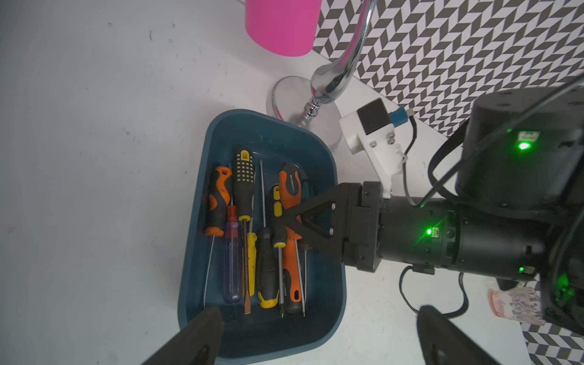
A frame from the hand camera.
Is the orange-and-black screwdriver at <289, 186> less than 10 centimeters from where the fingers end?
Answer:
no
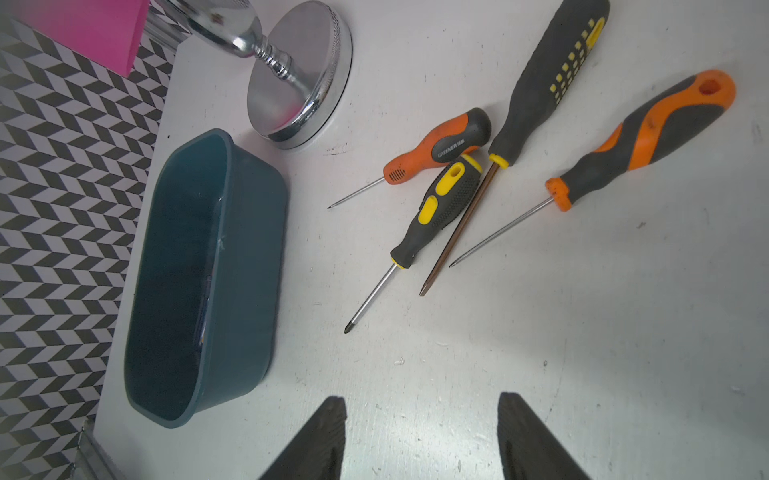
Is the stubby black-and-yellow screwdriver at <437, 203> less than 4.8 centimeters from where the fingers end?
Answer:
no
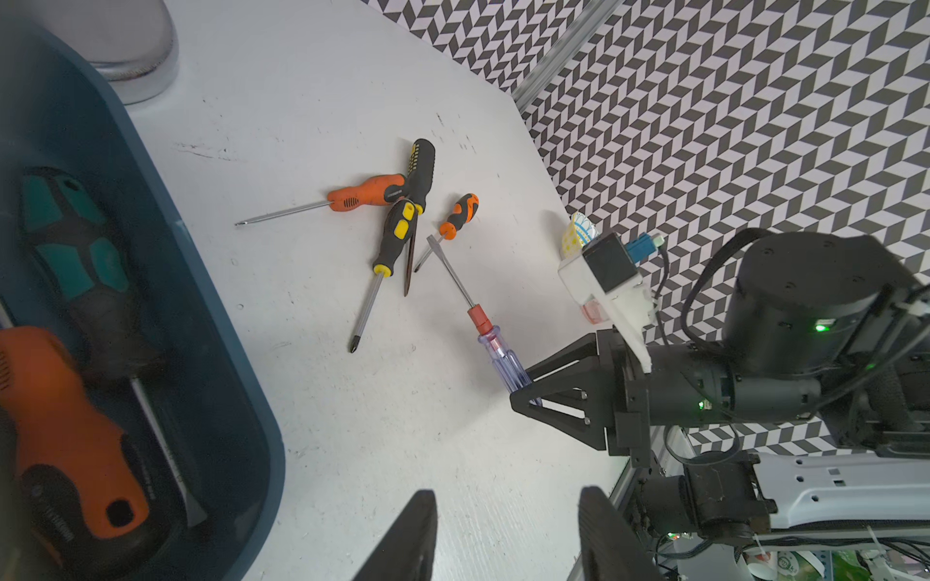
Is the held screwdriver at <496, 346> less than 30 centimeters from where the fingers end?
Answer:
yes
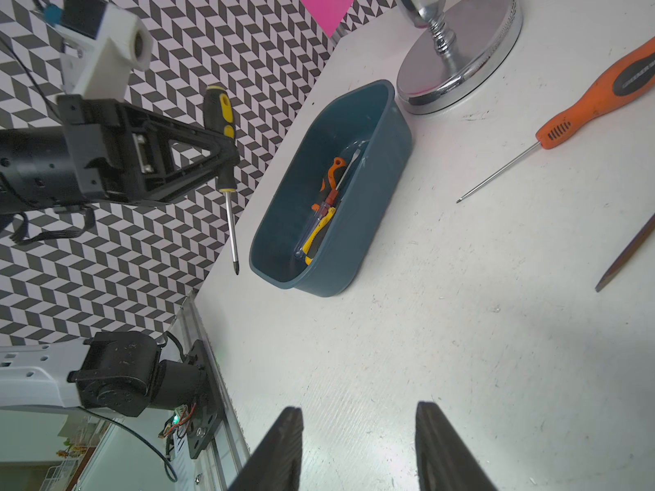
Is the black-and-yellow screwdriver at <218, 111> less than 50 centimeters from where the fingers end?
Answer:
yes
